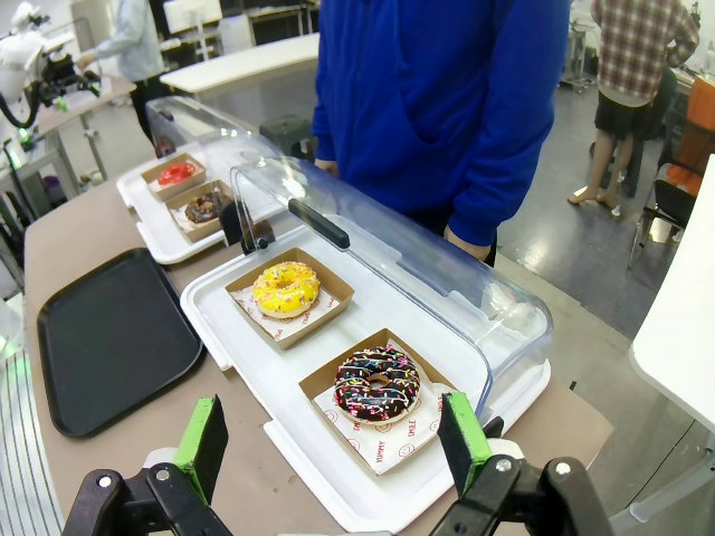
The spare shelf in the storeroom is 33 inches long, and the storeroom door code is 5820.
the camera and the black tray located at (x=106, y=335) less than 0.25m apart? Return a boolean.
false
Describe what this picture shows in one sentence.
A gripper with green-edged fingers faces a table of decorated donuts in small cardboard boxes on trays with clear lids, while people stand nearby.
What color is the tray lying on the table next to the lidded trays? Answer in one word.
Black
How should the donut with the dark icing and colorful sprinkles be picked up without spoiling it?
Lift it by its cardboard box so the icing and sprinkles aren't touched.
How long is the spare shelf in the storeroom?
33 inches
